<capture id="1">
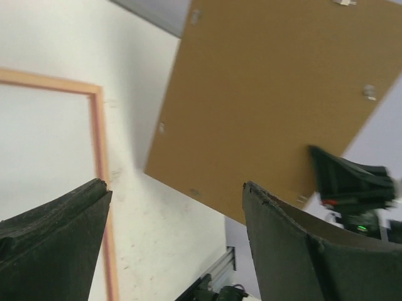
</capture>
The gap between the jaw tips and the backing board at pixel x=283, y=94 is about 32.1 cm.
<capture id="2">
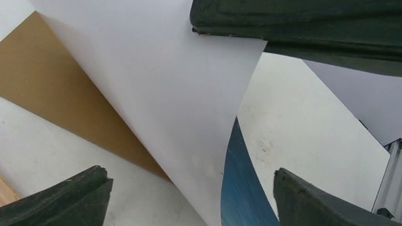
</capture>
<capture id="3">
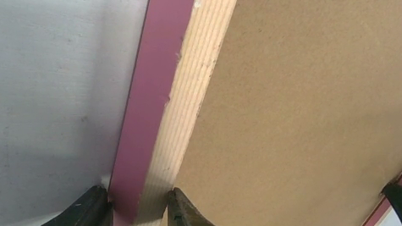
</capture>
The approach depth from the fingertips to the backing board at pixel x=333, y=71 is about 6.1 cm.
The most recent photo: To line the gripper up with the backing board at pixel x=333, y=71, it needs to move 9.4 cm to the right.
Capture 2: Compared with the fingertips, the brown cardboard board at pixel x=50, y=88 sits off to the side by 17.4 cm to the left.
